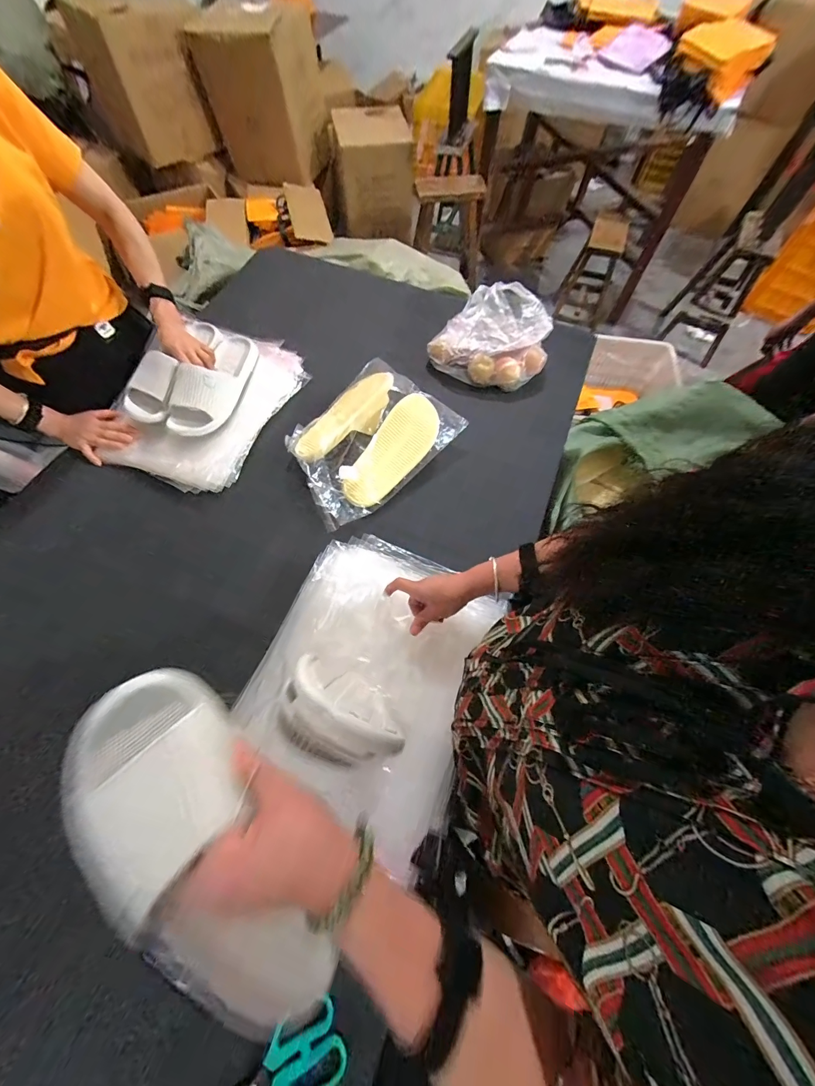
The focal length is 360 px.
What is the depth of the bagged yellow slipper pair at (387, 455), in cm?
73.2
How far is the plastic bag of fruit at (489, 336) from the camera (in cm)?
82.3
